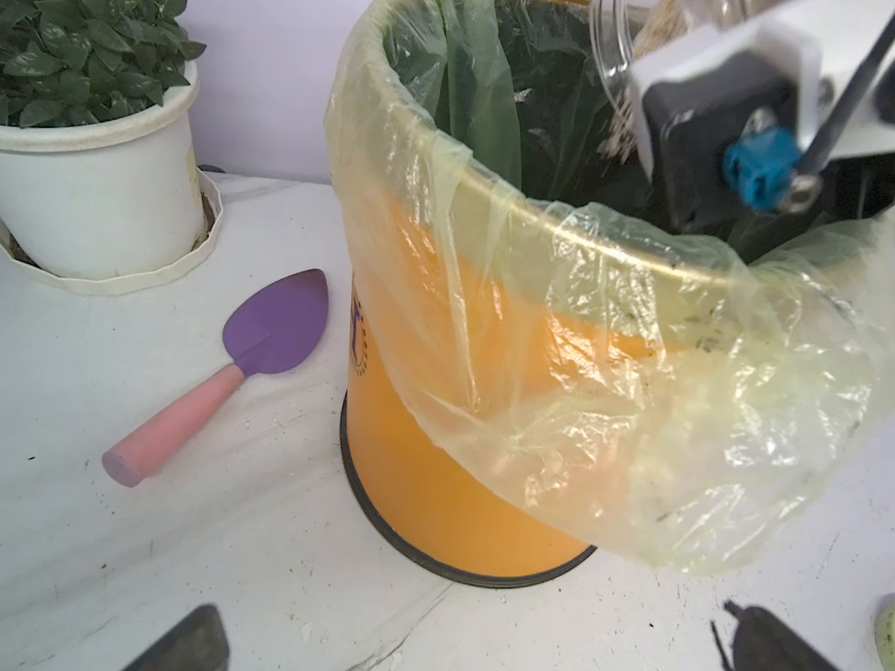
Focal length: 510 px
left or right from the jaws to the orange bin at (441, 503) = Left.
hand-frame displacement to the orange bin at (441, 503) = Left: 2.6 cm, down: 10.9 cm and forward: 15.0 cm.
